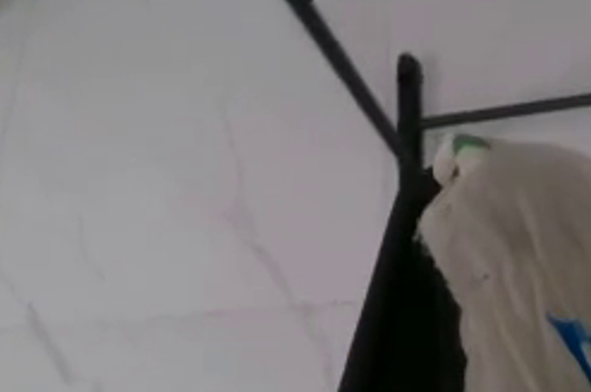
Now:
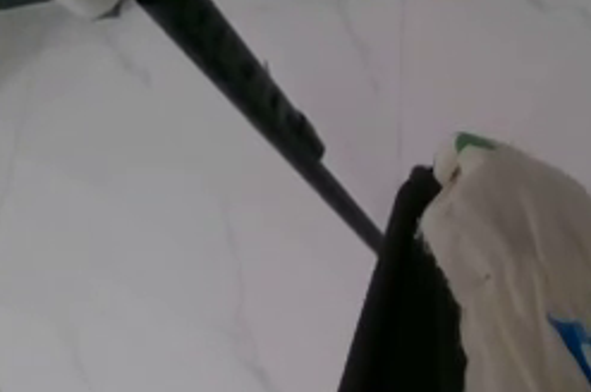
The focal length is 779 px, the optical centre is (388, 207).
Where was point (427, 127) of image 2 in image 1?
[416, 27]
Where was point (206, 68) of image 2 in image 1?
out of view
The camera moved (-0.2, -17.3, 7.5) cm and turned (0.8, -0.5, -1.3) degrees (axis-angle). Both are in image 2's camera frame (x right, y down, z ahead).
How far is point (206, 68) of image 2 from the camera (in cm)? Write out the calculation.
Match in image 1: out of view, so can't triangulate
Depth ≈ 61.1 cm
